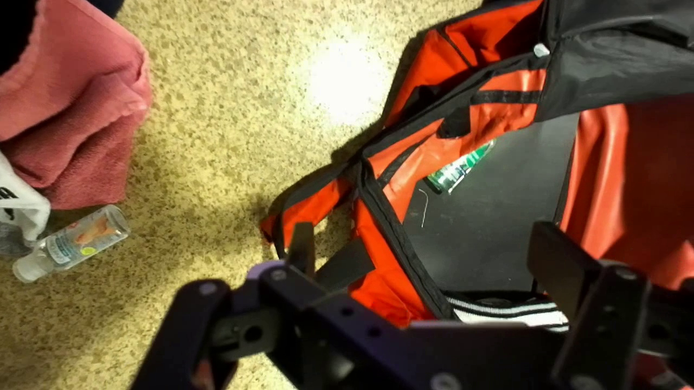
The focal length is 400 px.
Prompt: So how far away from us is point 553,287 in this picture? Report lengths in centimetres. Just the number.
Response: 14.2

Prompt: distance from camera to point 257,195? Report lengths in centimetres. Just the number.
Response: 42.4

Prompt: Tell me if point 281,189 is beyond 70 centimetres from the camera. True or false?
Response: False.

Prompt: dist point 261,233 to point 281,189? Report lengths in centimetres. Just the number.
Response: 5.2

